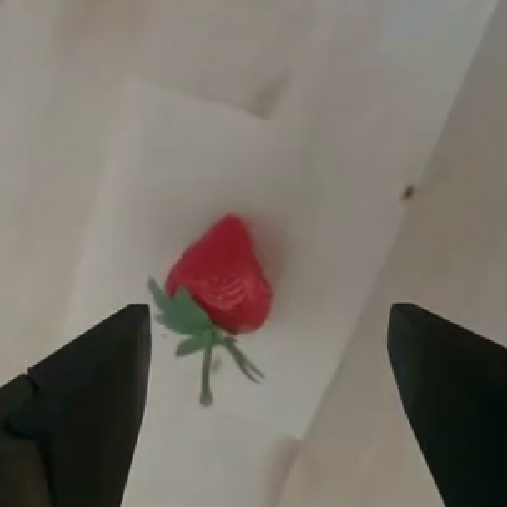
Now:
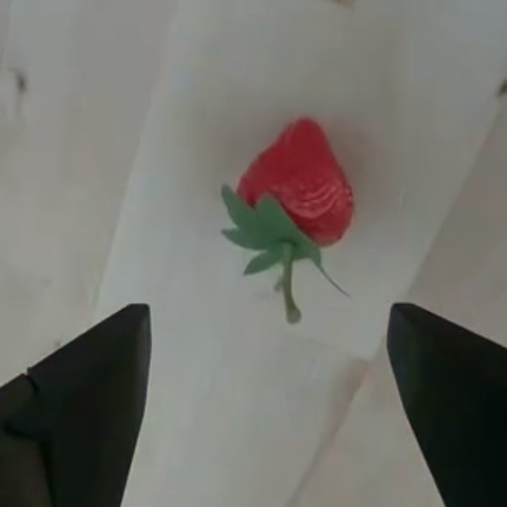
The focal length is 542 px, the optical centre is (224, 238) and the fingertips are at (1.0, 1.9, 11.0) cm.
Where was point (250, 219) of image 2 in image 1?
[172, 307]
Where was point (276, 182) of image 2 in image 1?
[192, 276]
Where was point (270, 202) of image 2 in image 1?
[184, 294]
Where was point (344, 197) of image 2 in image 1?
[258, 289]
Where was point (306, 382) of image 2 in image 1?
[240, 462]
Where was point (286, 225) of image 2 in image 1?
[200, 315]
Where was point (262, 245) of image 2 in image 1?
[189, 331]
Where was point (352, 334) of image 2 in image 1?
[280, 414]
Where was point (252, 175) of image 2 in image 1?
[177, 267]
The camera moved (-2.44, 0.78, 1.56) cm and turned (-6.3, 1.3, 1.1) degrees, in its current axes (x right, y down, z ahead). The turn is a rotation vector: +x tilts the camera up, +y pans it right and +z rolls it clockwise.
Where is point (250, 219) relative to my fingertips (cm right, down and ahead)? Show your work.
In image 1: (172, 307)
Lens distortion: small
Without the rotation = (172, 307) rotated by (6.3, -1.3, -1.1) degrees = (161, 248)
Disparity in x = 161 - 250 = -89 px
Pixels from centre = 161 - 224 = -63 px
Depth = (focal length * move right - pixels from centre * move ahead) / disparity = (542 * (-2.44) - (-63) * 1.56) / (-89) = (-1322.48 - (-98.28)) / (-89) = -1224.2 / (-89) = 13.8 cm
Right of the camera = (x - centre x) * depth / focal length = (250 - 224) * 13.8 / 542 = 0.7 cm
Down from the camera = (y - centre y) * depth / focal length = (219 - 238) * 13.8 / 542 = -0.5 cm
From the fingertips = (right, down, depth) - fingertips = (0.7, -0.5, 13.8) - (1.0, 1.9, 11.0) = (-0.3, -2.4, 2.8) cm
Between the fingers? no
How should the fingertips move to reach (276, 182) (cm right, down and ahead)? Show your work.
In image 1: (192, 276)
Lens distortion: small
Without the rotation = (192, 276) rotated by (6.3, -1.3, -1.1) degrees = (180, 217)
Disparity in x = 180 - 276 = -96 px
Pixels from centre = 180 - 224 = -44 px
Depth = (focal length * move right - pixels from centre * move ahead) / disparity = (542 * (-2.44) - (-44) * 1.56) / (-96) = (-1322.48 - (-68.64)) / (-96) = -1253.84 / (-96) = 13.1 cm
Right of the camera = (x - centre x) * depth / focal length = (276 - 224) * 13.1 / 542 = 1.3 cm
Down from the camera = (y - centre y) * depth / focal length = (182 - 238) * 13.1 / 542 = -1.4 cm
From the fingertips = (right, down, depth) - fingertips = (1.3, -1.4, 13.1) - (1.0, 1.9, 11.0) = (0.3, -3.3, 2.1) cm
Between the fingers? no
